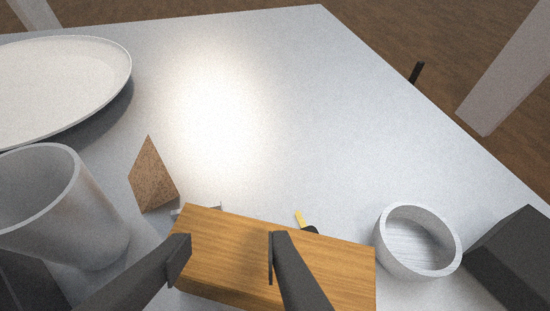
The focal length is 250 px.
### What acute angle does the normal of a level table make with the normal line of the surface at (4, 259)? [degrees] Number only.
90

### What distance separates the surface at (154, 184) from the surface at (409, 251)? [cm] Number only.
23.4

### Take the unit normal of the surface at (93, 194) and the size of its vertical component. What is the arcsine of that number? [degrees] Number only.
6

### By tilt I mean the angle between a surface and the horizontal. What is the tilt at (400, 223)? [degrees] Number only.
0

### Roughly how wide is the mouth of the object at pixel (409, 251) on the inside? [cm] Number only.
5.4

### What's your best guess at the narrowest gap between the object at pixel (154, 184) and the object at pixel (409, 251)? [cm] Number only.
18.7

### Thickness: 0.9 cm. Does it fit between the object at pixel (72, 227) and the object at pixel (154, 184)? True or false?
True.

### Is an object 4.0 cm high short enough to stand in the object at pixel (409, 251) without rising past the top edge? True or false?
False.

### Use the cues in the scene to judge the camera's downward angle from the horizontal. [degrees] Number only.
50

